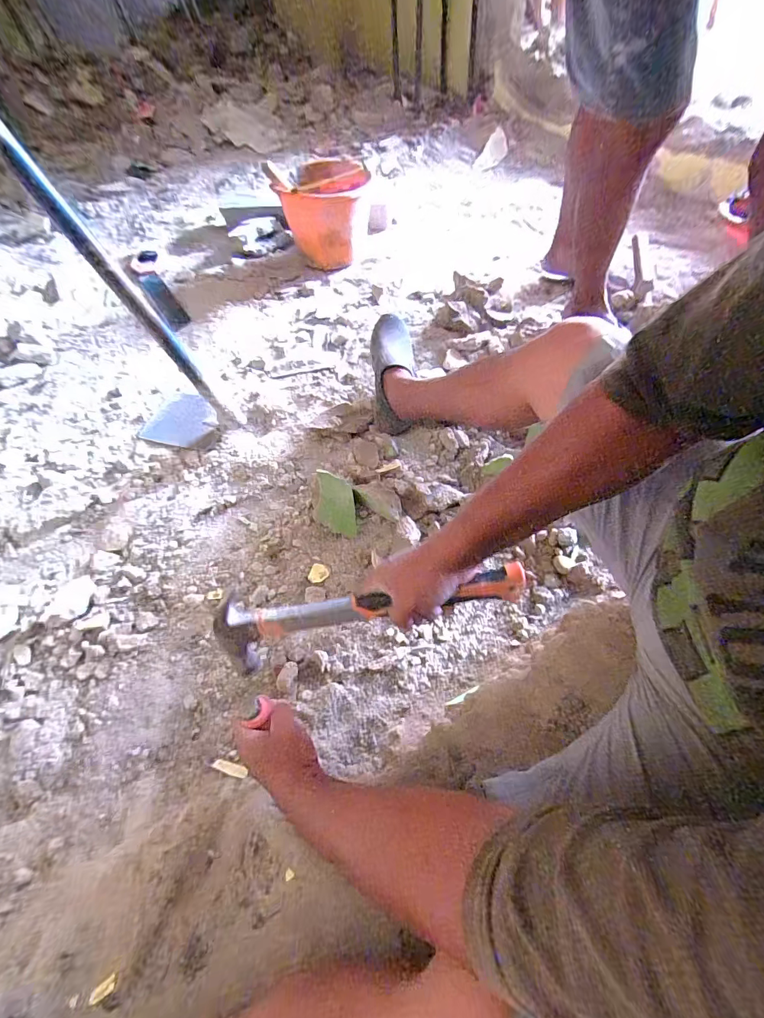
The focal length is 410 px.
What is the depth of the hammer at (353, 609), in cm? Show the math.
Opposite edges: (214, 632), (521, 593)
Real size parallel to the image plane ≈ 34.3 cm
Size in pixels = √((521 − 214)² + (632 − 593)²) = 309 px
Distance from the camera = focal length × real size ÷ size in pixels = 410 × 34.3 ÷ 309 = 45.5 cm
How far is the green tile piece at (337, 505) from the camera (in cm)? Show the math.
Opposite edges: (332, 473), (337, 534)
Real size parallel to the image plane ≈ 11.2 cm
Size in pixels = √((337 − 332)² + (534 − 473)²) = 61 px
Distance from the camera = focal length × real size ÷ size in pixels = 410 × 11.2 ÷ 61 = 75.3 cm
